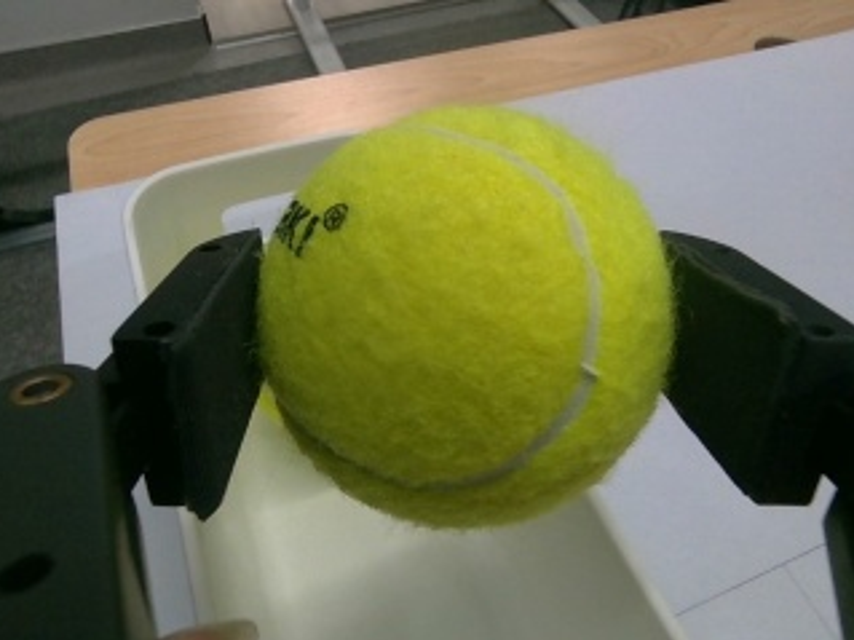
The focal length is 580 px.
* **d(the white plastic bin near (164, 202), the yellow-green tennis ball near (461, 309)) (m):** 0.178
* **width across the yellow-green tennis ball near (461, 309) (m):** 0.054
